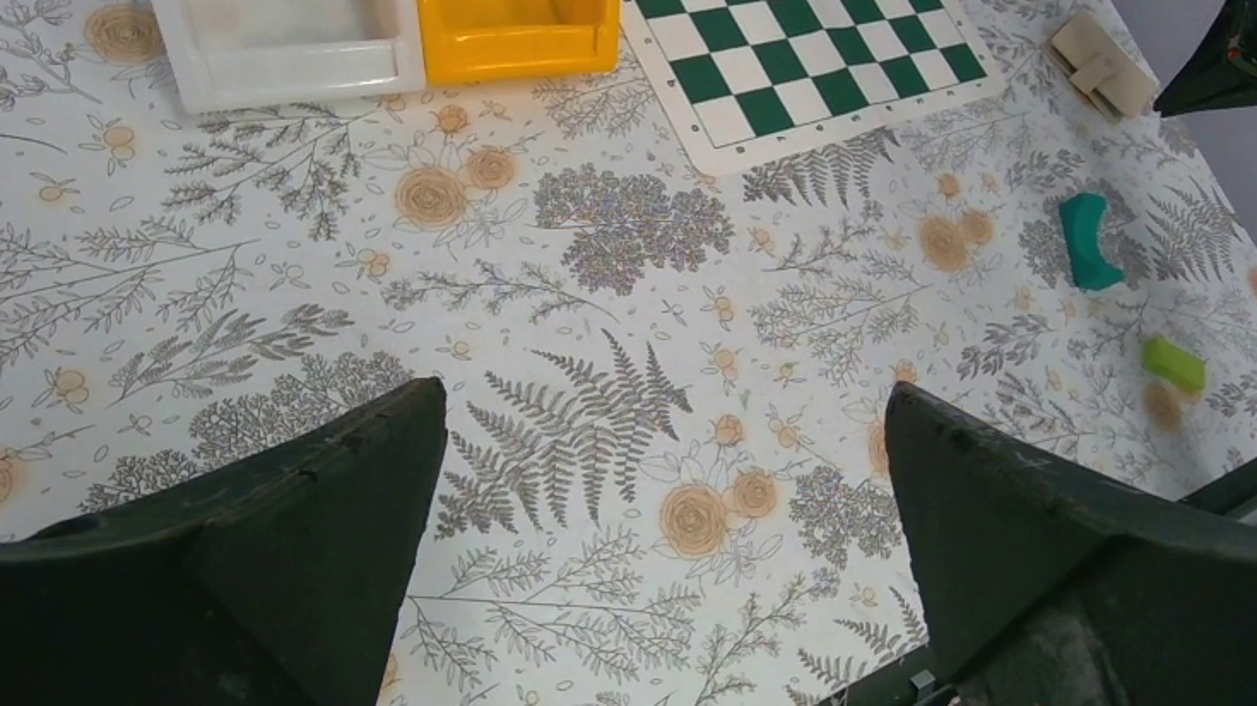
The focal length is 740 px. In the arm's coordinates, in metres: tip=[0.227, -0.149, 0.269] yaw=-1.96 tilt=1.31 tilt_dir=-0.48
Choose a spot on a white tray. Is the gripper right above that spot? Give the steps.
White tray: pixel (281, 31)
Where the gripper would land: (490, 534)
Error right in the image ≈ -0.150 m
Error up in the image ≈ 0.271 m
Image right, in the arm's axes = (cos(yaw), sin(yaw)) = (cos(-1.96), sin(-1.96)) = (-0.379, -0.925)
Image up, in the arm's axes = (-sin(yaw), cos(yaw)) = (0.925, -0.379)
Move = error right × image right + error up × image up = -0.150 × (-0.379, -0.925) + 0.271 × (0.925, -0.379) = (0.308, 0.036) m
Goal = tip + move = (0.227, -0.149) + (0.308, 0.036) = (0.535, -0.113) m
Distance to move = √(0.308² + 0.036²) = 0.310 m
Lined up (within 0.02 m)? 0.310 ≥ 0.02, so no
